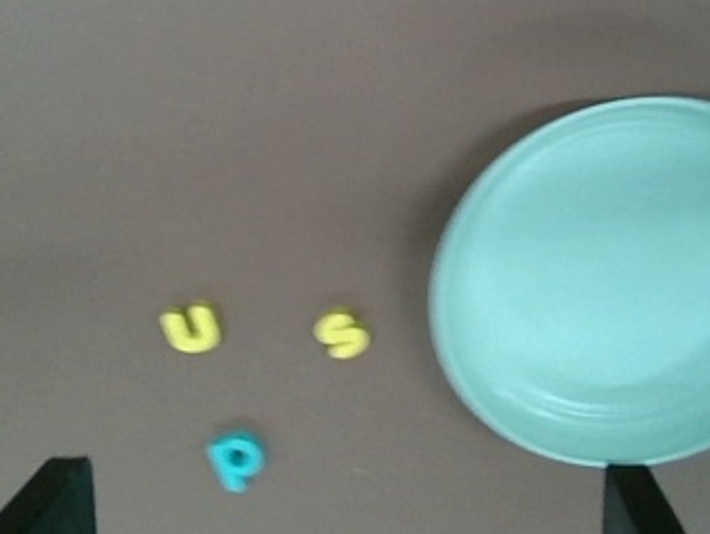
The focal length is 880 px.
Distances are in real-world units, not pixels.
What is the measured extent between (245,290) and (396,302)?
0.08 metres

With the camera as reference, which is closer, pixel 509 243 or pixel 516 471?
pixel 509 243

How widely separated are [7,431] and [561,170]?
0.32 meters

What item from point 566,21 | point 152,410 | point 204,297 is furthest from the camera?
point 152,410

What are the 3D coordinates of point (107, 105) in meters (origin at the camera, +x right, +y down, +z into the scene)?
(-0.115, -0.076, 0.409)

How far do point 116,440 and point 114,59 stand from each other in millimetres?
206

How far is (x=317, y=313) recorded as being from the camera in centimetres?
45.3

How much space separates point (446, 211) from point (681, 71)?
130 mm

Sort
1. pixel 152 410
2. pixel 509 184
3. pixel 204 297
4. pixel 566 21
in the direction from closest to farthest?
pixel 566 21, pixel 509 184, pixel 204 297, pixel 152 410

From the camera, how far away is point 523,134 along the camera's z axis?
0.41 m

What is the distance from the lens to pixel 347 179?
42.2 centimetres

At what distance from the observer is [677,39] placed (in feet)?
1.27

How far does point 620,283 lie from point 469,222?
3.51 inches

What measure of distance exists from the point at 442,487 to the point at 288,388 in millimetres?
104

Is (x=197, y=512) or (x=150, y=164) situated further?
(x=197, y=512)

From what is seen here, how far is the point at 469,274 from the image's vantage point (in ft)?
1.42

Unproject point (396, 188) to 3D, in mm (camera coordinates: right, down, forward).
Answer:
(21, -38, 423)

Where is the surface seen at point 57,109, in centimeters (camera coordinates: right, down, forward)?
(-13.8, -7.4, 41.1)

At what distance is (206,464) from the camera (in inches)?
19.45

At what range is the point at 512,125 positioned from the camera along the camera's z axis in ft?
1.34

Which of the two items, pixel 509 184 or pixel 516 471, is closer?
pixel 509 184

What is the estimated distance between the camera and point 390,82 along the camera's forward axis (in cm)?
40.0

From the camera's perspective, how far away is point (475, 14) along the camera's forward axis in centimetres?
38.5
